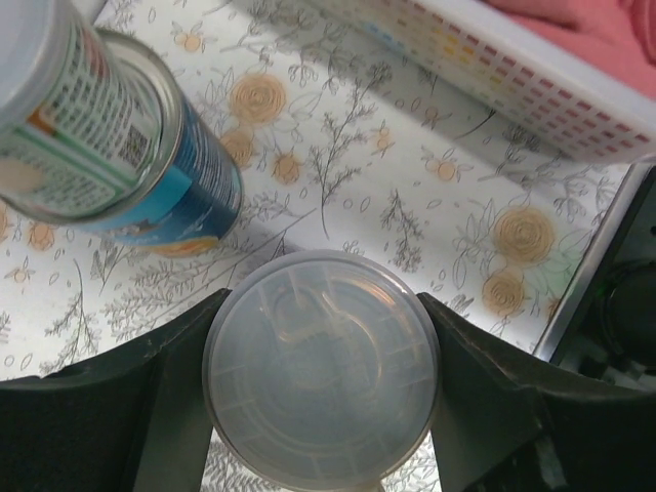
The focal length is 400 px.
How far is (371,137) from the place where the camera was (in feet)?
0.892

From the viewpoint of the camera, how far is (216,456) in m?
0.247

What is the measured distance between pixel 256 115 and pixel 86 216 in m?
0.154

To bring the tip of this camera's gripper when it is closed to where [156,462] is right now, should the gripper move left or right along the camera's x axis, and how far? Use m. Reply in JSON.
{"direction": "left", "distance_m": 0.033}

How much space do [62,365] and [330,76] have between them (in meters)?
0.265

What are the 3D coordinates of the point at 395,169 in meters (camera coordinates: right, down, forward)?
(0.043, -0.055, 0.268)

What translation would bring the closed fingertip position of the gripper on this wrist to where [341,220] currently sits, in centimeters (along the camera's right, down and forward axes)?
(1.1, -3.9, 11.5)

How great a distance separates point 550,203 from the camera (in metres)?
0.262

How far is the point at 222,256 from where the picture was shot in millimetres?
264

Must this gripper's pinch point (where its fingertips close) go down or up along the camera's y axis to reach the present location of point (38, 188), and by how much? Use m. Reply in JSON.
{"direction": "up", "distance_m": 0.038}

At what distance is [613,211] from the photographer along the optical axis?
26.0 cm

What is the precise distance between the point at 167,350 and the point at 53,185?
75 mm

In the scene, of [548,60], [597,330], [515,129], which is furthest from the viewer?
[515,129]

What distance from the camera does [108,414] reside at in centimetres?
6.5

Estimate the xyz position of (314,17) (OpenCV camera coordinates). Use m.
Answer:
(-0.012, -0.169, 0.286)

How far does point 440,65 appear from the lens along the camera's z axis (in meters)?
0.251

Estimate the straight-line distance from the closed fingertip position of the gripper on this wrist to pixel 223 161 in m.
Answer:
0.115

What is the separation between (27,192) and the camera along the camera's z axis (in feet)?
0.400

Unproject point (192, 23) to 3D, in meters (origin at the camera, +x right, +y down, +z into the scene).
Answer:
(-0.101, -0.167, 0.288)

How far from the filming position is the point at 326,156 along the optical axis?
271 millimetres

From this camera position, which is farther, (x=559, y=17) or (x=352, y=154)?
(x=352, y=154)

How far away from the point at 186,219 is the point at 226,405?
11.8 centimetres

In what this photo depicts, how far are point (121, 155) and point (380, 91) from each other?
192mm

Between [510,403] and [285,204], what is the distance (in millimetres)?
214

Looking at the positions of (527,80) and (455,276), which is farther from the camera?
(455,276)

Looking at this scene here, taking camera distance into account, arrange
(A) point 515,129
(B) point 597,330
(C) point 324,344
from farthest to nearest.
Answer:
(A) point 515,129, (B) point 597,330, (C) point 324,344
